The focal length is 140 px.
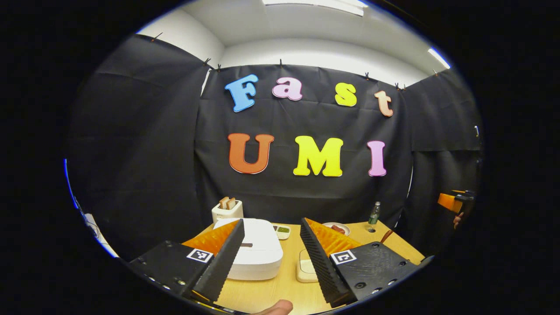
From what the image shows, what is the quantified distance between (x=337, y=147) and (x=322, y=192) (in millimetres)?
380

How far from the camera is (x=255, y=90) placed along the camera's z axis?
93.8 centimetres

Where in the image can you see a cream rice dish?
[305,269]

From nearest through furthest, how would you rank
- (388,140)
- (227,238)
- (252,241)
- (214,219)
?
(227,238)
(252,241)
(214,219)
(388,140)

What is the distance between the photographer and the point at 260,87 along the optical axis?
0.940 metres

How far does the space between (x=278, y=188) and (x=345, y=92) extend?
1.003 metres

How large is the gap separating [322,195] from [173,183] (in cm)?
103.7

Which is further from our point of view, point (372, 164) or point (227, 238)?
point (372, 164)

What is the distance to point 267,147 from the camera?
3.099 ft

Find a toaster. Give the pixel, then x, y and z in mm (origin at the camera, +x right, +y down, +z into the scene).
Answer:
(226, 213), at (-259, 304, 608)

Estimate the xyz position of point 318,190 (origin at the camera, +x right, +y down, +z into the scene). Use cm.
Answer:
(27.3, 24.4, 93.1)

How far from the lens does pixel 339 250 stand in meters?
0.072

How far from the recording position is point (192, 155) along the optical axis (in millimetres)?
879

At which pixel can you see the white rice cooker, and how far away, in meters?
(258, 255), 0.293 meters

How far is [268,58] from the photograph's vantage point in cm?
96.1

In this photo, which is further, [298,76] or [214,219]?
[298,76]

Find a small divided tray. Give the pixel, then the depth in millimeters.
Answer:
(282, 231), 712 millimeters

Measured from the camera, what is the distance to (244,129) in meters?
0.941

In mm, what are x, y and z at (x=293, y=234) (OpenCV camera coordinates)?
(84, 494, 703)

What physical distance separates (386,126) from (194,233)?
187.2 cm

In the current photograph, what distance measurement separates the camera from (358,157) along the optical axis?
912 mm
